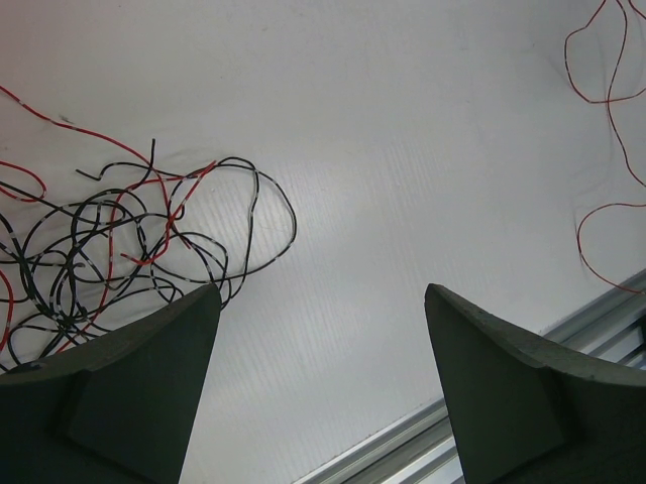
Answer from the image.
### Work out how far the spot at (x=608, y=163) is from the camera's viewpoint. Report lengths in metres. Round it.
The spot at (x=608, y=163) sits about 0.40m away.

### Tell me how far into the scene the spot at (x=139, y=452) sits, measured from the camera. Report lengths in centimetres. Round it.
Approximately 9cm.

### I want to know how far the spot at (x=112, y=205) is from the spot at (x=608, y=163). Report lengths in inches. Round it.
Around 18in, point to point.

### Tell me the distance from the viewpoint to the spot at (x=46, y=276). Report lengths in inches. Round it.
Roughly 8in.

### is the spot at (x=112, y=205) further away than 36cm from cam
No.

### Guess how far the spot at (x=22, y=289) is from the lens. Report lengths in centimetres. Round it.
It's roughly 21cm from the lens.

